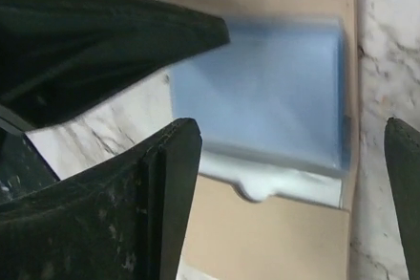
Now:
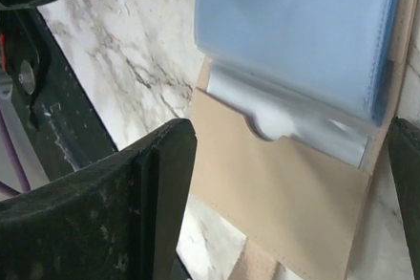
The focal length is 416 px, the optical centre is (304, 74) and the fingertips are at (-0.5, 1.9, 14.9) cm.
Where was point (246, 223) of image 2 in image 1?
out of view
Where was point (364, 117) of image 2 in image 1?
[334, 166]
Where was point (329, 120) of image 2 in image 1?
[306, 174]
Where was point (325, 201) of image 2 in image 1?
[316, 243]
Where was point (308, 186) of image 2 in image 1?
[298, 234]
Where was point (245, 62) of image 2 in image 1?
[226, 140]
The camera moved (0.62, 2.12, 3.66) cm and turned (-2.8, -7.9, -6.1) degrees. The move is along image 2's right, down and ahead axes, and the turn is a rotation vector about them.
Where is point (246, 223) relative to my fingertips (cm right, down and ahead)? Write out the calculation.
Same point in image 1: out of view, so can't triangulate
Depth ≈ 19.6 cm
Right of the camera = (x - centre x) × depth / focal length = (246 - 304) × 19.6 / 416 = -2.7 cm
Down from the camera = (y - centre y) × depth / focal length = (223 - 74) × 19.6 / 416 = 7.0 cm
From the fingertips = (right, down, depth) - fingertips = (-2.7, 7.0, 19.6) - (-0.5, 1.9, 14.9) = (-2.2, 5.1, 4.7) cm
Between the fingers? no
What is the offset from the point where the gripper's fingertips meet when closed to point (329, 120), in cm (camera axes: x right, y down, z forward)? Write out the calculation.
Same point in image 1: (306, 174)
Lens distortion: small
With the camera's turn undone = (306, 174) rotated by (2.8, 7.9, 6.1) degrees = (354, 156)
Parallax in y = 156 - 120 = 36 px
Pixels from centre = 156 - 74 = 82 px
Depth = (focal length × move down - pixels from centre × move ahead) / parallax = (416 × 2.12 - 82 × 3.66) / 36 = (881.92 - 300.12) / 36 = 581.8 / 36 = 16.2 cm
Right of the camera = (x - centre x) × depth / focal length = (329 - 304) × 16.2 / 416 = 1.0 cm
Down from the camera = (y - centre y) × depth / focal length = (120 - 74) × 16.2 / 416 = 1.8 cm
From the fingertips = (right, down, depth) - fingertips = (1.0, 1.8, 16.2) - (-0.5, 1.9, 14.9) = (1.5, -0.1, 1.3) cm
Between the fingers? maybe
